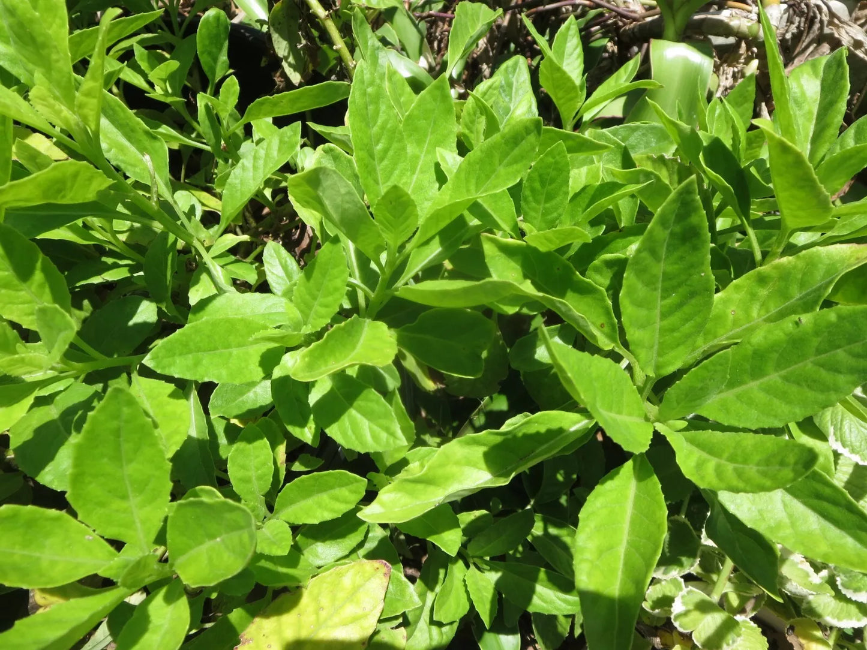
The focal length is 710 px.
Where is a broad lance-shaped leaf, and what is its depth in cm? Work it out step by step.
Position in the image: (477, 465)
Edges: (359, 515), (586, 418)
Apparent size = sqrt((586 - 359)**2 + (515 - 418)**2) = 247 px
Actual size ~ 11.3 cm
Depth = focal length * actual size / apparent size = 710 * 11.3 / 247 = 32.5 cm
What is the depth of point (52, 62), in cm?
33.3
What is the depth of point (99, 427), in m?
0.292
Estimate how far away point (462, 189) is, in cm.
34.1
